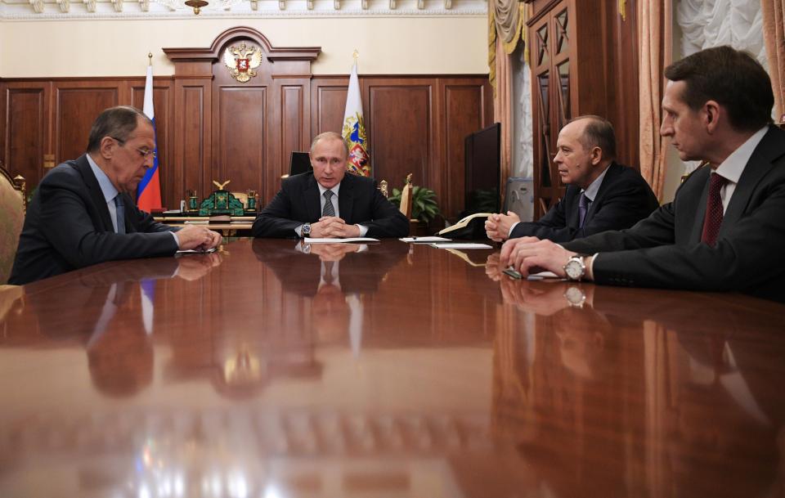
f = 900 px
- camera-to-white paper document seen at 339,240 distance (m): 3.30
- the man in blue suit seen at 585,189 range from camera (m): 3.43
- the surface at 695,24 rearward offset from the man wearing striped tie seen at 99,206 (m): 1.02
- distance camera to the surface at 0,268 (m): 2.73
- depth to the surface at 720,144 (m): 2.36
